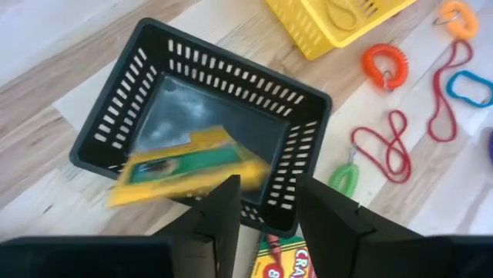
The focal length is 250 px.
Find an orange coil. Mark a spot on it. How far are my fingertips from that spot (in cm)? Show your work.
Where the fingertips would meet: pixel (271, 185), depth ≈ 11.0 cm
Orange coil: pixel (382, 49), depth ≈ 27.6 cm
Forward = object depth - fingertip depth = 27.6 - 11.0 = 16.6 cm
Right of the fingertips ≈ 14.0 cm
Down from the fingertips ≈ -12.1 cm
Straight-line distance = sqrt(forward^2 + right^2 + down^2) = sqrt(16.6^2 + 14.0^2 + (-12.1)^2) = 24.9 cm
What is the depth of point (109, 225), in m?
0.199
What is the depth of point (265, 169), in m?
0.227
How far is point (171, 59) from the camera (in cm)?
20.2
